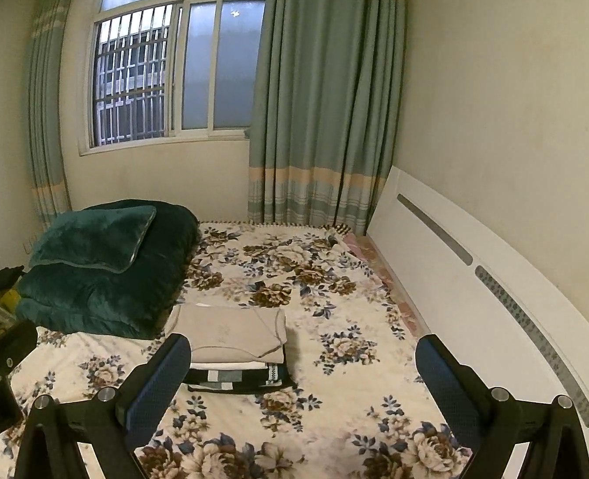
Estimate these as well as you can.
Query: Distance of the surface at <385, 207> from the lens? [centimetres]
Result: 150.0 cm
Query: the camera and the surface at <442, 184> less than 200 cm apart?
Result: yes
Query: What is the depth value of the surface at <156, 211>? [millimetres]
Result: 1185 mm
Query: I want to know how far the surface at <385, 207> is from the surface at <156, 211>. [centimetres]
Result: 123.2 cm
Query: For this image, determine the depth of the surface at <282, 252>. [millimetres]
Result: 1305 mm
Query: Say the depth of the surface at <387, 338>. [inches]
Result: 33.6 in
